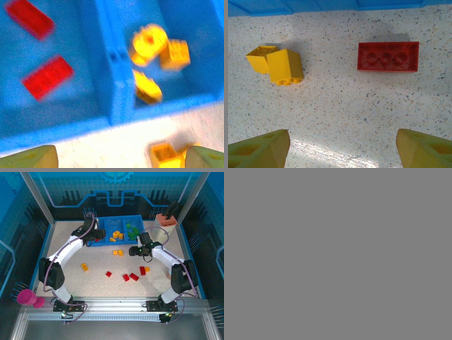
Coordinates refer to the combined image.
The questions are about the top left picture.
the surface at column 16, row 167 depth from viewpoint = 7.1 cm
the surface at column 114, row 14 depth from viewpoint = 21.1 cm
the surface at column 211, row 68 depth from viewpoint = 28.1 cm
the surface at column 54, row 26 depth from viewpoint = 32.0 cm
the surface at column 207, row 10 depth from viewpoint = 27.1 cm
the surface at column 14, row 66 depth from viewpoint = 29.2 cm
